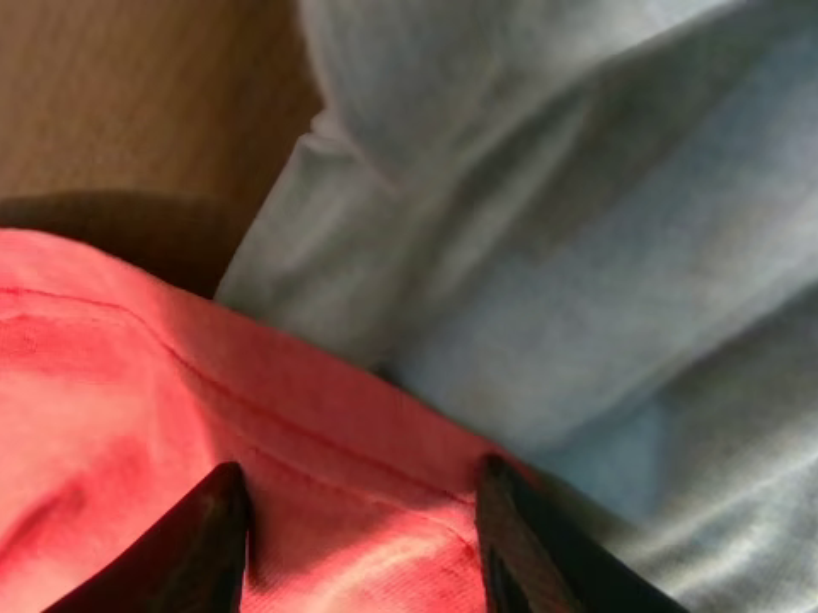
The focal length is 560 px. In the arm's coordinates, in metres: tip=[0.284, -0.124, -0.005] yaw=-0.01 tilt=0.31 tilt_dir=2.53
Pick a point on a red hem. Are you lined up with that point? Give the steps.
Red hem: at (41, 307)
Going straight down, the gripper lands at: (363, 497)
Offset right in the picture ≈ -0.071 m
Offset up in the picture ≈ 0.027 m
Picture right, in the arm's axes = (cos(yaw), sin(yaw)) = (cos(-0.01), sin(-0.01)) = (1.000, -0.010)
Picture up, in the arm's axes = (-sin(yaw), cos(yaw)) = (0.010, 1.000)
Move = offset right × picture right + offset up × picture up = -0.071 × (1.000, -0.010) + 0.027 × (0.010, 1.000) = (-0.071, 0.028) m
Goal = tip + move = (0.284, -0.124) + (-0.071, 0.028) = (0.213, -0.096) m
Distance to move = √((-0.071)² + 0.028²) = 0.076 m
Lined up (within 0.02 m)? 0.076 ≥ 0.02, so no
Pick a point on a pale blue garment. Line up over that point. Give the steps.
Pale blue garment: at (638, 222)
Going straight down, the gripper lands at: (363, 497)
Offset right in the picture ≈ 0.041 m
Offset up in the picture ≈ 0.048 m
Picture right, in the arm's axes = (cos(yaw), sin(yaw)) = (cos(-0.01), sin(-0.01)) = (1.000, -0.010)
Picture up, in the arm's axes = (-sin(yaw), cos(yaw)) = (0.010, 1.000)
Move = offset right × picture right + offset up × picture up = 0.041 × (1.000, -0.010) + 0.048 × (0.010, 1.000) = (0.041, 0.048) m
Goal = tip + move = (0.284, -0.124) + (0.041, 0.048) = (0.325, -0.076) m
Distance to move = √(0.041² + 0.048²) = 0.063 m
Lined up already (within 0.02 m)? 0.063 ≥ 0.02, so no
